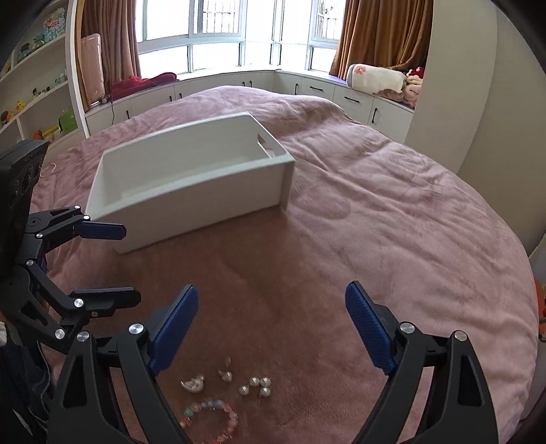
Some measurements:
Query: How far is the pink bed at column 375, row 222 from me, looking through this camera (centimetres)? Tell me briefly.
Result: From the lens, the pink bed at column 375, row 222 is about 33.8 centimetres away.
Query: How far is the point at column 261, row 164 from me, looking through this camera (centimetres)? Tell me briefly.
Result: From the lens, the point at column 261, row 164 is about 25.2 centimetres away.
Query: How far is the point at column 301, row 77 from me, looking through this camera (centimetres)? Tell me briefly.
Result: From the lens, the point at column 301, row 77 is about 156.1 centimetres away.
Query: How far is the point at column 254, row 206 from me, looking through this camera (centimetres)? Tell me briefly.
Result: From the lens, the point at column 254, row 206 is about 32.3 centimetres away.
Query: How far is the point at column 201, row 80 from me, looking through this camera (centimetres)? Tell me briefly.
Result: From the lens, the point at column 201, row 80 is about 130.7 centimetres away.
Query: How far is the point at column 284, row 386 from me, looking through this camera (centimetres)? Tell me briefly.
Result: From the lens, the point at column 284, row 386 is about 17.8 centimetres away.
